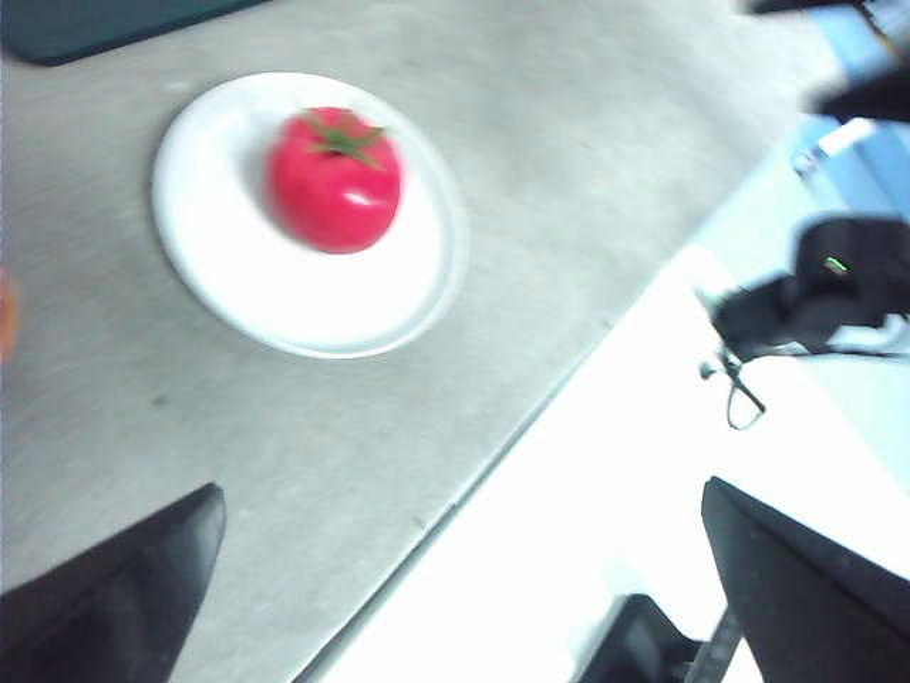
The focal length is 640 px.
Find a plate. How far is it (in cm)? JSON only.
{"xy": [302, 299], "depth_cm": 38.9}
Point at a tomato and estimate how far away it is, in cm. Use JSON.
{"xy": [333, 164], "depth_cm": 36.0}
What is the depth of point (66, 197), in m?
0.342
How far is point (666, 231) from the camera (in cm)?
58.1
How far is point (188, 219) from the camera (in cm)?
36.5
